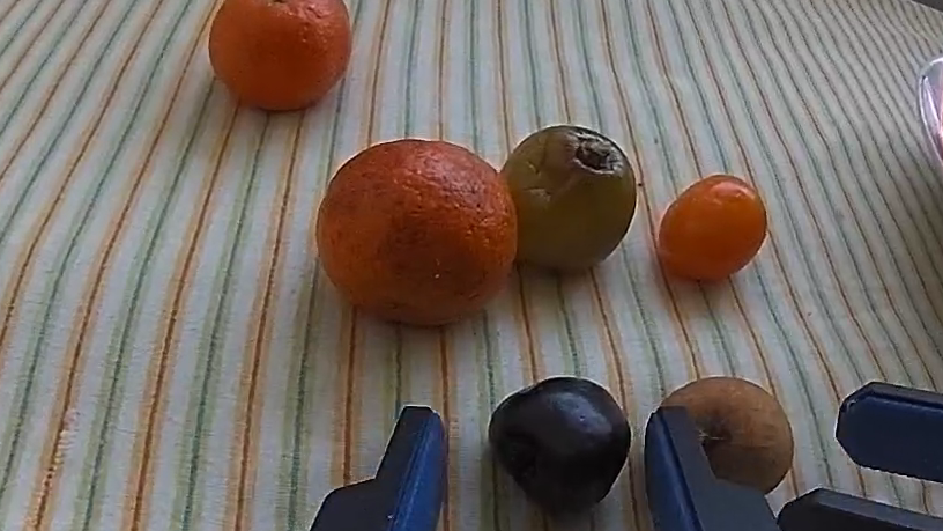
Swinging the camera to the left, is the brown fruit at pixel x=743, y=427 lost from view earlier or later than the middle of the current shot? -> earlier
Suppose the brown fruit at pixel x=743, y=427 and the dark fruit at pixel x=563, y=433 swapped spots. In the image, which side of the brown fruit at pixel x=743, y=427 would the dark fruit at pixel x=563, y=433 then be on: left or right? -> right
